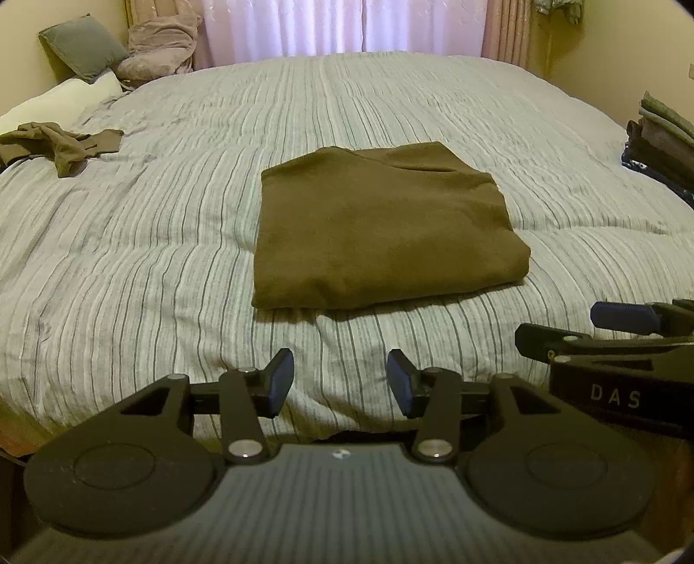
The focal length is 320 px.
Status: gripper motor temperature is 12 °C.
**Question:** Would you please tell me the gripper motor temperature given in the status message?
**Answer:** The gripper motor temperature is 12 °C.

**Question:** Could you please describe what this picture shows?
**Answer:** A folded olive-brown cloth lies on a bed with a striped cover, with black gripper parts in the foreground and cushions, curtains and more folded fabric around the bed.

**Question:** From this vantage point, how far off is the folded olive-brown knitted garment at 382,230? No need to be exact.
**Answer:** Approximately 10 inches

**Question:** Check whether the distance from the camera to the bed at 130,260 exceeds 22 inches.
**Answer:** No

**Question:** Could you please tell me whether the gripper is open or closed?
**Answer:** It is open.

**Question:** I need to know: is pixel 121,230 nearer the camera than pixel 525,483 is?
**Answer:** No

